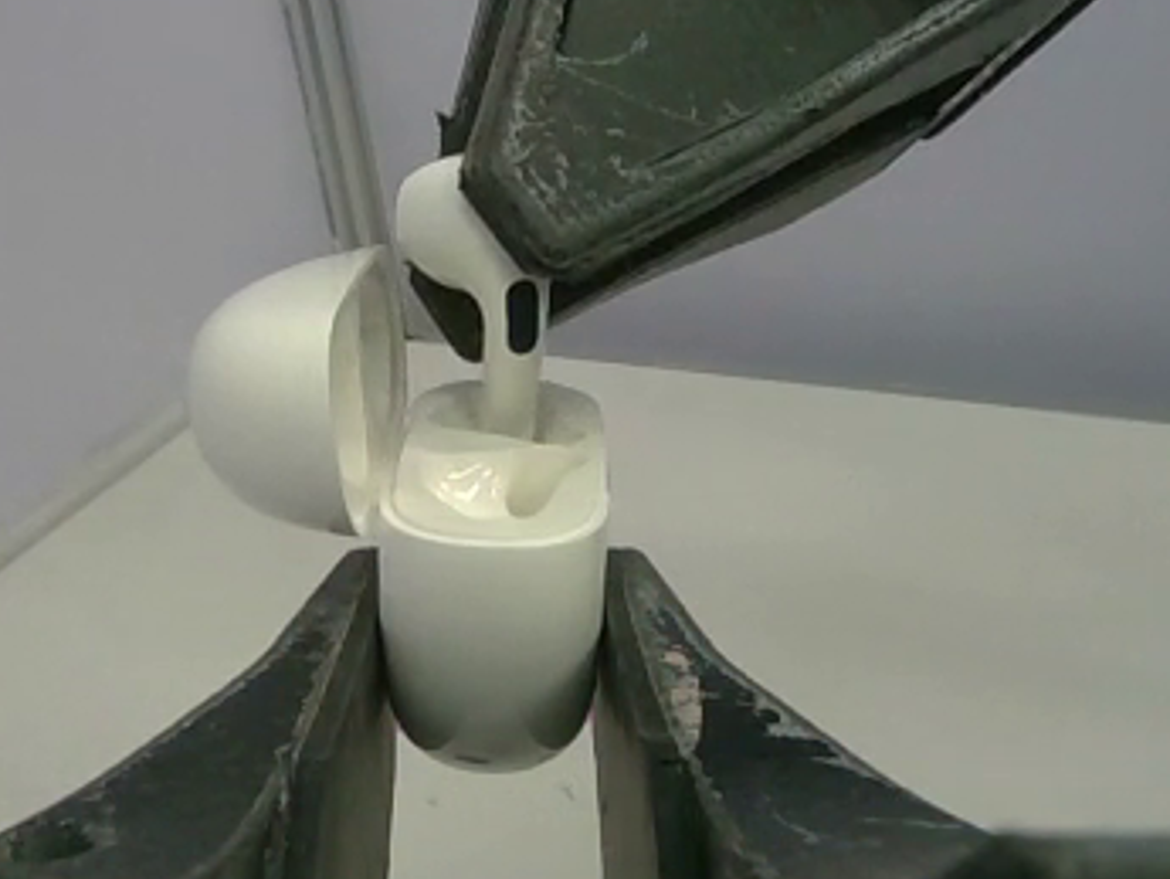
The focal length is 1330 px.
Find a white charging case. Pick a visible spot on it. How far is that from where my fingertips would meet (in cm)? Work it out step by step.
Where the fingertips would meet: pixel (494, 576), depth ≈ 14.9 cm
White charging case: pixel (483, 524), depth ≈ 11.1 cm
Forward = object depth − fingertip depth = 11.1 − 14.9 = -3.8 cm
Right of the fingertips ≈ 0.0 cm
Down from the fingertips ≈ -0.9 cm
Total distance = √(forward² + right² + down²) = √((-3.8)² + 0.0² + (-0.9)²) = 3.9 cm
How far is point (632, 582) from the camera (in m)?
0.132
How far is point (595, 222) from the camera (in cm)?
12.1
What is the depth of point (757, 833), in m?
0.074
